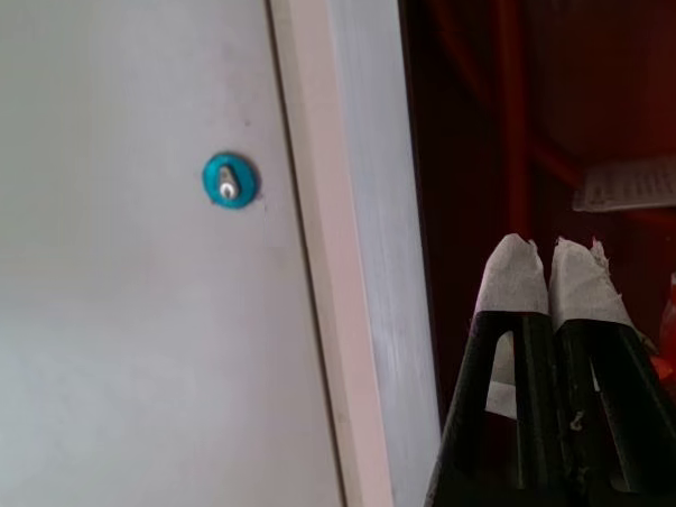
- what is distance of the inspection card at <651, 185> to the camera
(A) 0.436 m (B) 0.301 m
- A
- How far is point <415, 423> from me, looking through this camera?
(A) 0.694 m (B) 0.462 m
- B
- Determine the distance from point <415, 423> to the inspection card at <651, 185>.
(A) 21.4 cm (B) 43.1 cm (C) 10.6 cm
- A
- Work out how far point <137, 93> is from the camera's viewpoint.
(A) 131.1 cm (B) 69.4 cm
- B
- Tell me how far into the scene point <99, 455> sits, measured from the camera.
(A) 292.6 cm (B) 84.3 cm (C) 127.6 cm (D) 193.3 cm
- B
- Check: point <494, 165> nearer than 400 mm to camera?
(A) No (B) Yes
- A
